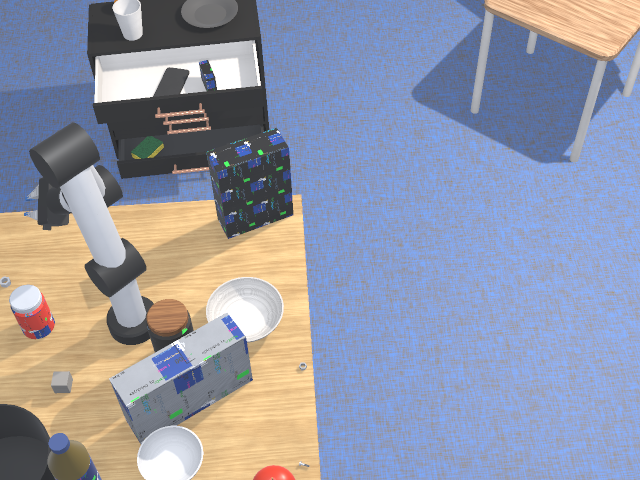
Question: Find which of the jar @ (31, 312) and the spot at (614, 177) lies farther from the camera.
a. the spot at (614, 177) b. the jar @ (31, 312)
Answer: a

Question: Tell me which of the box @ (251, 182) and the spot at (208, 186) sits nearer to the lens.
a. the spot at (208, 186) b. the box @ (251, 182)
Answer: b

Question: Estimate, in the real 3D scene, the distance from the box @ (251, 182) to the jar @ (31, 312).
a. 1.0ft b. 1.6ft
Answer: b

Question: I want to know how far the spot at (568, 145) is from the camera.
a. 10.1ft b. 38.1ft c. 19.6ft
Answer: a

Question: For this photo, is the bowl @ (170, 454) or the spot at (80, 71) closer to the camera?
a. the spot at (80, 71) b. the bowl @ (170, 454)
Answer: b

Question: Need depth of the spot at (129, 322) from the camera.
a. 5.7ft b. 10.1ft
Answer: a

